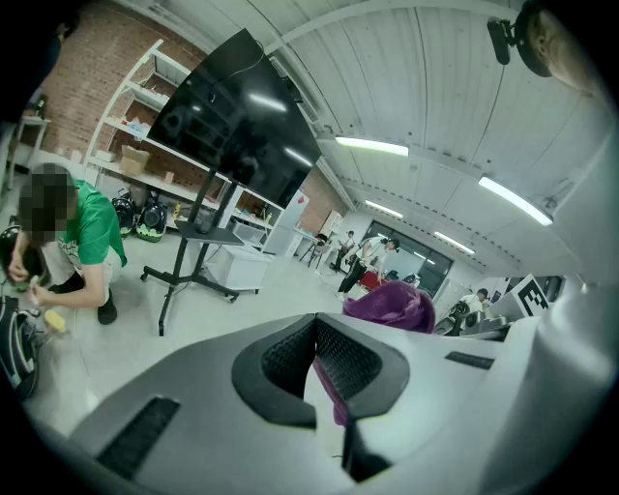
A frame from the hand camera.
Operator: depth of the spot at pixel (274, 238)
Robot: ~2.97 metres.
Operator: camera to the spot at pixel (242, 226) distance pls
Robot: ~2.25 metres.
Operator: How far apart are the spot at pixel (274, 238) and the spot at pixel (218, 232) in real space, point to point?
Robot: ~2.04 metres.
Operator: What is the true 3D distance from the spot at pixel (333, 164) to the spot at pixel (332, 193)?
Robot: ~1.05 metres.
